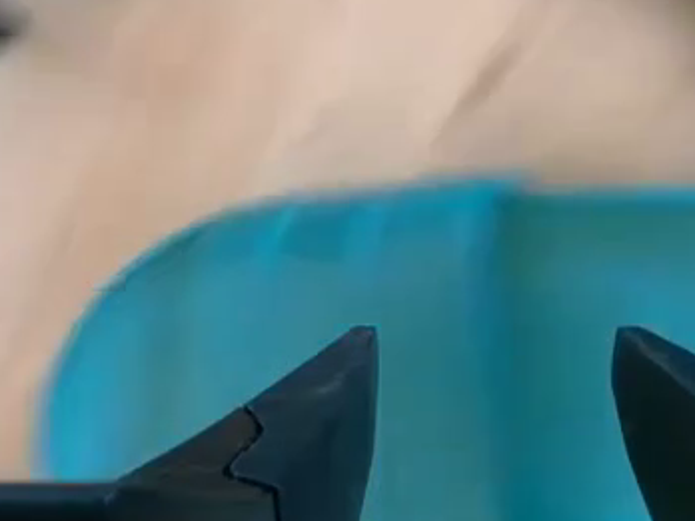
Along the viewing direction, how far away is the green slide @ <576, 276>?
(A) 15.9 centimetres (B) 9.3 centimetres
(A) 15.9 centimetres
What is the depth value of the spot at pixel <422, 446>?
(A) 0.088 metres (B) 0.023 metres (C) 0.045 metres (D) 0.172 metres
(D) 0.172 metres
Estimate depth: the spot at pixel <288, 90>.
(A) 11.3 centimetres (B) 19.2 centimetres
(B) 19.2 centimetres
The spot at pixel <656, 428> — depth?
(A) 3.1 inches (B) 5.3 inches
(A) 3.1 inches
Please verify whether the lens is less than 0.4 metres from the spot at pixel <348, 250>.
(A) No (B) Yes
(B) Yes
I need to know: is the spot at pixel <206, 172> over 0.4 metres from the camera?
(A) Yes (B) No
(B) No
